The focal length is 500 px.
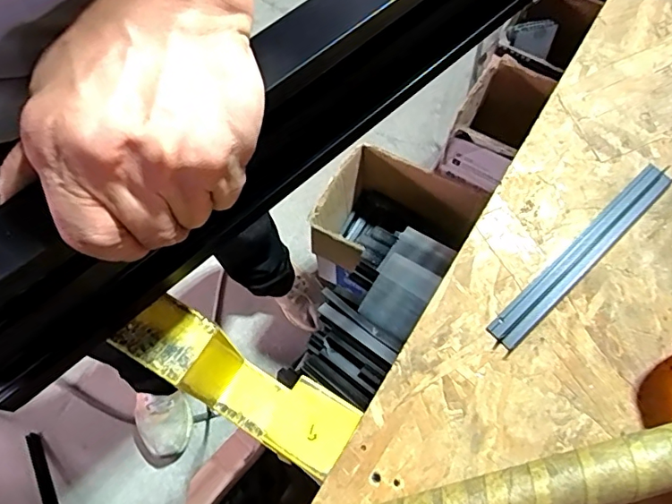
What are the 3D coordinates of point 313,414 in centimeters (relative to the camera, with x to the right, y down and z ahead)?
(-1.2, 9.5, 28.9)

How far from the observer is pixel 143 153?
0.215 meters

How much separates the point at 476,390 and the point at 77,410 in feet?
3.720

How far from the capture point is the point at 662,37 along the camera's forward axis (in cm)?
39.2

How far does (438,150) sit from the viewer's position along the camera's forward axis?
4.723 ft

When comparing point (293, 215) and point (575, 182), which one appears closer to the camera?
point (575, 182)

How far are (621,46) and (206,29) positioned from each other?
12.69 inches

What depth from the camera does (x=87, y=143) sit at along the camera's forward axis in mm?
207

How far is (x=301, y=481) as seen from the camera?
95.9 cm

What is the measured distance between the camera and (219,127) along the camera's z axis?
230 millimetres

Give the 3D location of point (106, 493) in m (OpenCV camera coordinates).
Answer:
(-0.491, 0.520, 1.086)

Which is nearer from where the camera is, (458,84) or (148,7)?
(148,7)

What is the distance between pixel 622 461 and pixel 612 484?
1.2 cm

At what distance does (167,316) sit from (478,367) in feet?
0.625

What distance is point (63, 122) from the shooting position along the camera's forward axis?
0.680ft

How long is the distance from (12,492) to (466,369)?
3.938 ft

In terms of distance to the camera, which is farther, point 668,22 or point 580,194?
point 668,22

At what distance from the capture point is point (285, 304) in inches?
47.01

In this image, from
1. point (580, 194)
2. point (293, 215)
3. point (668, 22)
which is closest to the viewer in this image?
point (580, 194)

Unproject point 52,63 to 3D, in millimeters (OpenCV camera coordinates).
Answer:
(-119, -80, 223)

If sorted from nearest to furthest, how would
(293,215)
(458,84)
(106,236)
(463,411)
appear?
(106,236), (463,411), (293,215), (458,84)

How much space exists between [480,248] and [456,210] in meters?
0.687

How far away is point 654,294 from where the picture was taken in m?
0.305
